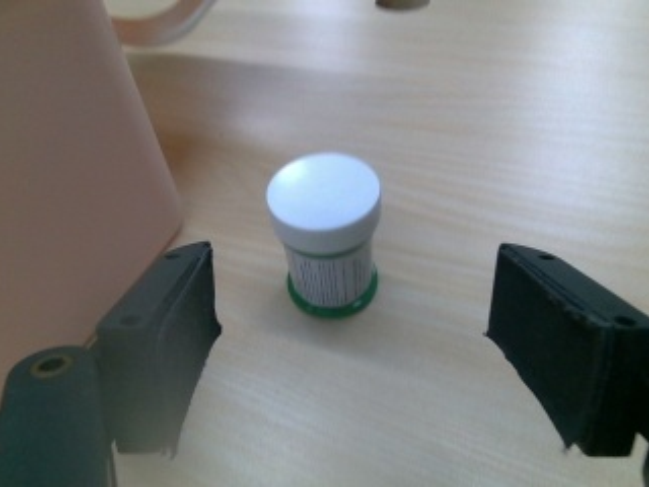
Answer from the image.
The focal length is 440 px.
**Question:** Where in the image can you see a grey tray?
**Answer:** I don't see a grey tray.

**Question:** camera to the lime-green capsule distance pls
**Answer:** I can't tell, because I don't see any lime-green capsule.

